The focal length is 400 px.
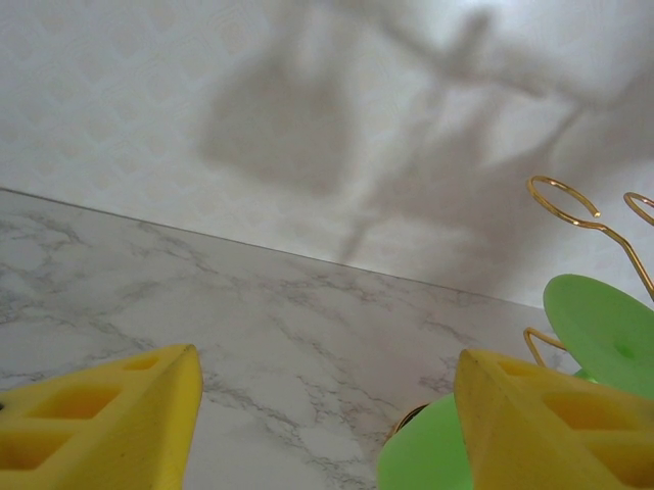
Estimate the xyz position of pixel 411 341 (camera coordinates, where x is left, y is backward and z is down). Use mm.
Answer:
(-114, -532, 131)

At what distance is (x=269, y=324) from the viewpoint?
0.48 meters

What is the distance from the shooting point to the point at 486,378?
0.08 m

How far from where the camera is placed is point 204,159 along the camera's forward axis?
0.46 m

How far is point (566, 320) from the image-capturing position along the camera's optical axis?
16.0 cm

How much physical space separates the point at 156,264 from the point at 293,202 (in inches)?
7.22

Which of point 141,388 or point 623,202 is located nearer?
point 141,388

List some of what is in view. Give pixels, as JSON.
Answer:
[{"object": "green glass", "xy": [604, 321]}]

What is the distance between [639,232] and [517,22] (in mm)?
368

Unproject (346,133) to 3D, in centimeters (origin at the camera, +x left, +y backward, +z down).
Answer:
(-2.3, -43.3, -11.9)

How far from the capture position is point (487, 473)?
7.7cm

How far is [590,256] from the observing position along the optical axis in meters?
0.58

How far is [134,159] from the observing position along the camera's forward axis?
459mm

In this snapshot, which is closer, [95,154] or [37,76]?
[37,76]

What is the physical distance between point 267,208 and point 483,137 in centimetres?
26.9

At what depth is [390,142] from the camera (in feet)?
1.45

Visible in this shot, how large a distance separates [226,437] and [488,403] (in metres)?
0.36

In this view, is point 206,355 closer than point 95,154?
Yes
